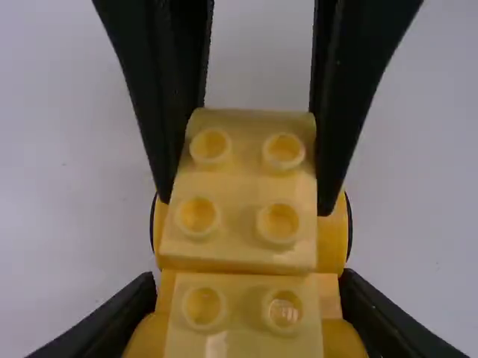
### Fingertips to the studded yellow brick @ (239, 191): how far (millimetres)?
From the end effector fingertips to the studded yellow brick @ (239, 191) it is 44 millimetres.

